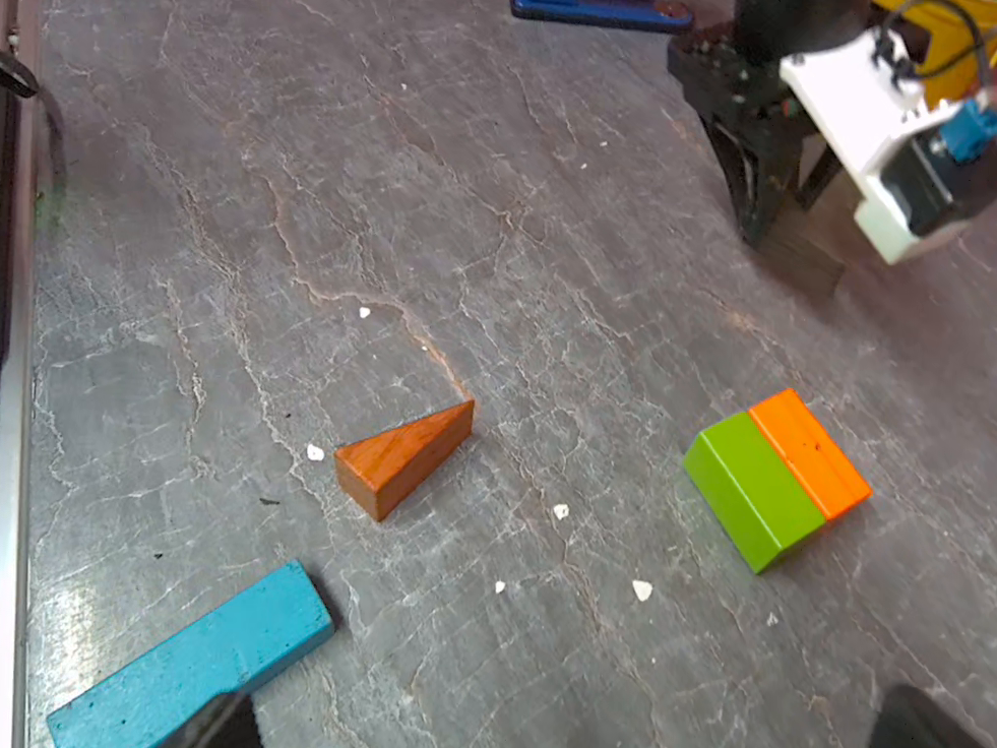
* **side shift to align with the green block located at (752, 491):** Right 9cm
* **fingertip advance needed to reach the green block located at (752, 491):** 19cm
* **the orange block located at (833, 482) offset left or right of the gripper:** Right 13cm
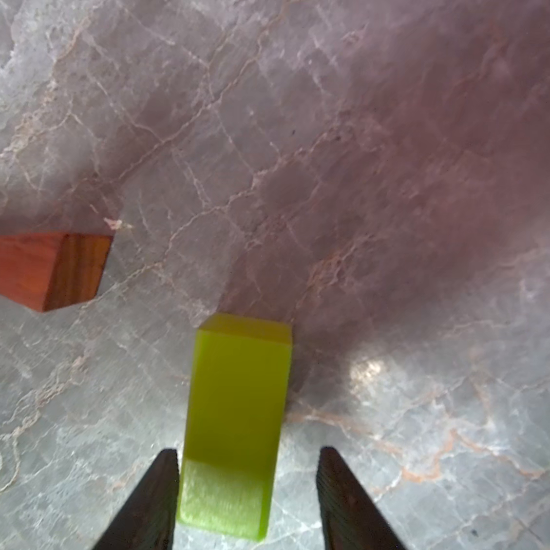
* **side shift to align with the orange block located at (43, 270):** Left 7cm
* **fingertip advance needed to reach the green block located at (241, 347):** 2cm
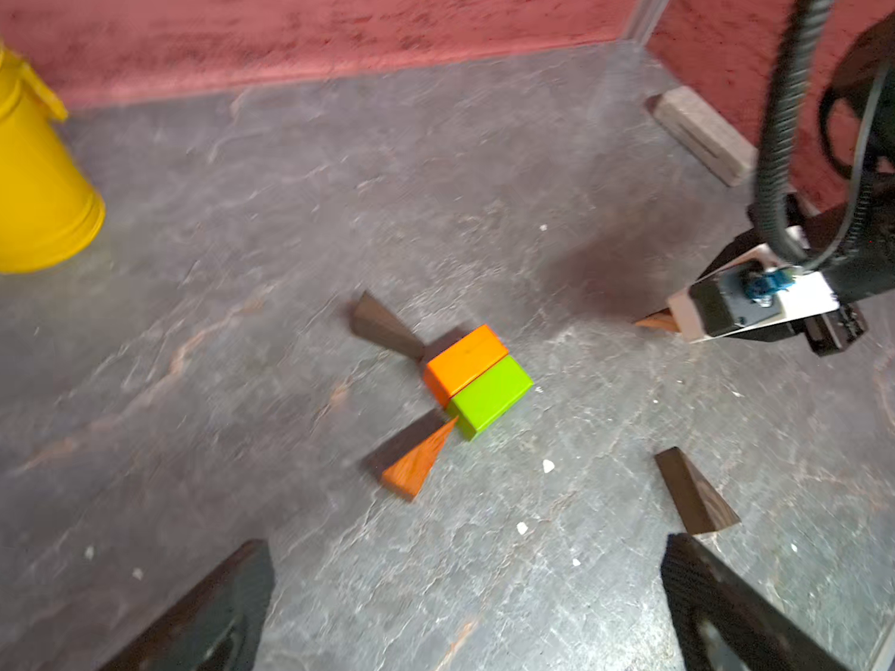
* **fingertip advance needed to reach the green block located at (490, 395):** 18cm
